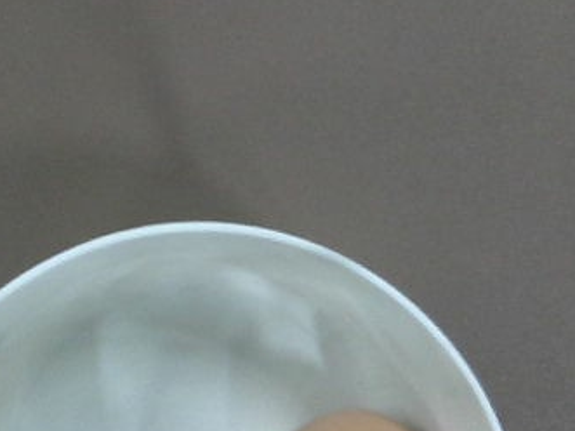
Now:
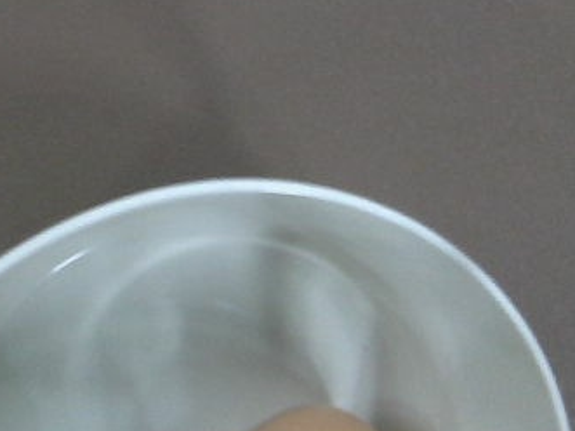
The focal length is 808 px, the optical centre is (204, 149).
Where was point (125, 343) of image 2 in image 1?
[168, 385]
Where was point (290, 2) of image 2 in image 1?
[320, 74]
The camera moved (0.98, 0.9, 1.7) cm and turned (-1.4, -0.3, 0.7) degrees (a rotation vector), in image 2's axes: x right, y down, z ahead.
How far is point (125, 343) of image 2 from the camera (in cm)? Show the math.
Same point in image 1: (168, 385)
Lens distortion: small
Without the rotation = (168, 385) rotated by (1.4, 0.3, -0.7) degrees = (175, 364)
Parallax in x = 175 - 125 = 50 px
Pixels from centre = 175 - 204 = -29 px
Depth = (focal length * move right - pixels from centre * move ahead) / parallax = (808 * 0.98 - (-29) * 1.7) / 50 = (791.84 - (-49.3)) / 50 = 841.14 / 50 = 16.8 cm
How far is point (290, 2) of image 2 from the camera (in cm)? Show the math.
Same point in image 1: (320, 74)
Lens distortion: small
Without the rotation = (320, 74) rotated by (1.4, 0.3, -0.7) degrees = (324, 53)
Parallax in y = 53 - 2 = 51 px
Pixels from centre = 53 - 149 = -96 px
Depth = (focal length * move down - pixels from centre * move ahead) / parallax = (808 * 0.9 - (-96) * 1.7) / 51 = (727.2 - (-163.2)) / 51 = 890.4 / 51 = 17.5 cm
